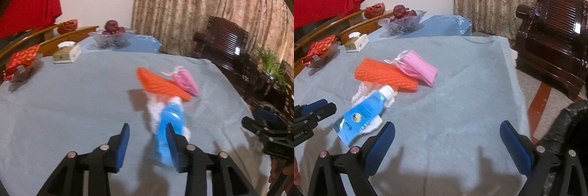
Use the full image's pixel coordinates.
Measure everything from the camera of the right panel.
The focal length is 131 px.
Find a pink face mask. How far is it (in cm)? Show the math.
Position in the image: (417, 66)
Edges: (397, 55), (435, 78)
Size in the image = sqrt((435 - 397)**2 + (78 - 55)**2) = 44 px
Physical size ~ 8.9 cm
Depth = focal length * physical size / size in the image = 131 * 8.9 / 44 = 26.5 cm
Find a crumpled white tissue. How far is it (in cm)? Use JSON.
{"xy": [362, 94], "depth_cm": 21.5}
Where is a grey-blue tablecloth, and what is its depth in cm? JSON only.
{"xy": [458, 99], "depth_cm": 22.9}
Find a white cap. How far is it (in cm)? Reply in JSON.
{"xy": [387, 91], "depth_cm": 22.7}
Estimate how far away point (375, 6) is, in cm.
109.5
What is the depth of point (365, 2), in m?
1.153
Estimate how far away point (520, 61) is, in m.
1.102
